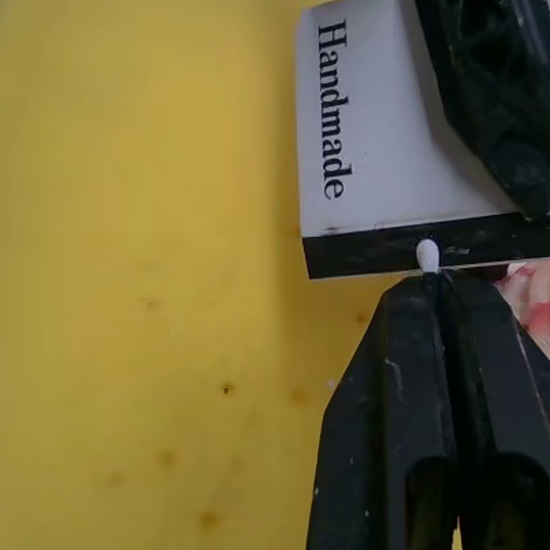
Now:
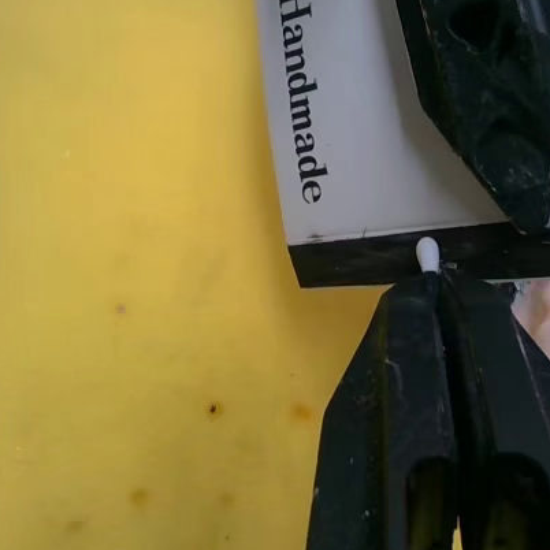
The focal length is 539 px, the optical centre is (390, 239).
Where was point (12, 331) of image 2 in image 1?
[62, 319]
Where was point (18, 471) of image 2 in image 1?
[68, 433]
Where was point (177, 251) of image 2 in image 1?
[197, 256]
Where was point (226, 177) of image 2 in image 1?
[238, 195]
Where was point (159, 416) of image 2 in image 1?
[181, 394]
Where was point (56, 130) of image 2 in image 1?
[97, 152]
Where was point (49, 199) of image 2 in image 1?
[92, 210]
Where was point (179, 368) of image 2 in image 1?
[198, 355]
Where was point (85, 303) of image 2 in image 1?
[121, 298]
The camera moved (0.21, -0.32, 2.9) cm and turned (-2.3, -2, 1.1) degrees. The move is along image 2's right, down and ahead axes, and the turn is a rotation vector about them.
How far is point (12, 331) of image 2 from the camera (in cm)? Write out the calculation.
Same point in image 1: (62, 319)
Lens distortion: too large to triangulate
Depth: about 12.4 cm
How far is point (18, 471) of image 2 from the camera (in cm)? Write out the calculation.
Same point in image 1: (68, 433)
Lens distortion: too large to triangulate
Depth: about 11.5 cm
